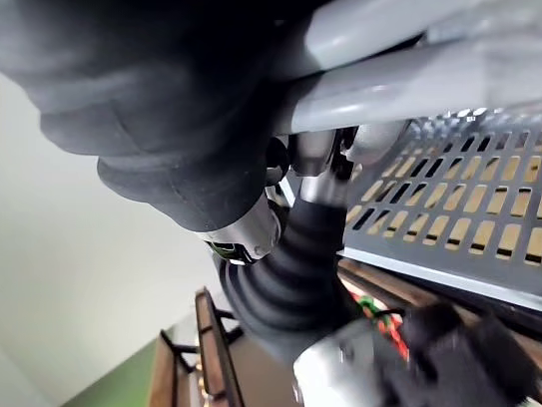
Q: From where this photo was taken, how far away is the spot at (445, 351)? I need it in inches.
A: about 6.1 inches
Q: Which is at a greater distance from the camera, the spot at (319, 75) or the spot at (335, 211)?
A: the spot at (335, 211)
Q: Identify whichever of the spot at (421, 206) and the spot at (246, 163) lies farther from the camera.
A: the spot at (421, 206)
